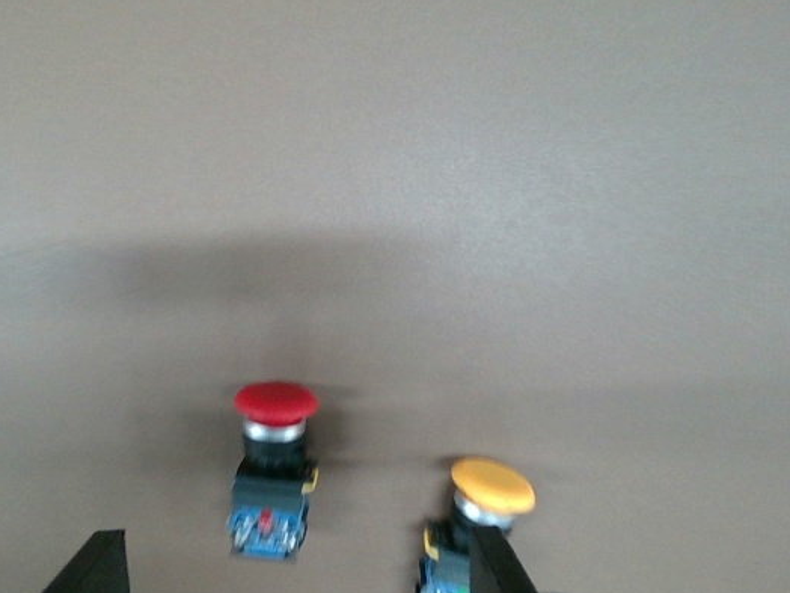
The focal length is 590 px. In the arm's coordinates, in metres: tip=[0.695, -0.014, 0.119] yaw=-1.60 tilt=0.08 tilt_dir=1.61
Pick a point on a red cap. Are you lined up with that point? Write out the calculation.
Red cap: at (278, 405)
Spot straight below the gripper: (332, 417)
Gap right in the picture ≈ -0.022 m
Gap up in the picture ≈ 0.013 m
Picture right, in the arm's axes = (cos(yaw), sin(yaw)) = (cos(-1.60), sin(-1.60)) = (-0.029, -1.000)
Picture up, in the arm's axes = (-sin(yaw), cos(yaw)) = (1.000, -0.029)
Move = gap right × picture right + gap up × picture up = -0.022 × (-0.029, -1.000) + 0.013 × (1.000, -0.029) = (0.014, 0.022) m
Target = tip + move = (0.695, -0.014) + (0.014, 0.022) = (0.709, 0.008) m
Distance to move = √(0.014² + 0.022²) = 0.026 m
Lined up (within 0.02 m)? 0.026 ≥ 0.02, so no
